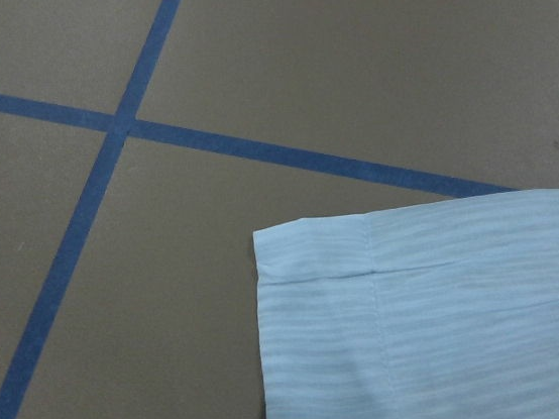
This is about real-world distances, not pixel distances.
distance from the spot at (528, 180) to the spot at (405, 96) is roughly 6.8 centimeters
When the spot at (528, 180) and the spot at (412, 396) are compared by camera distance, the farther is the spot at (528, 180).
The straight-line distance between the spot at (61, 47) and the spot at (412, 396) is 23.3 centimeters.
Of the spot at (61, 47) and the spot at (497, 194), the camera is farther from the spot at (61, 47).
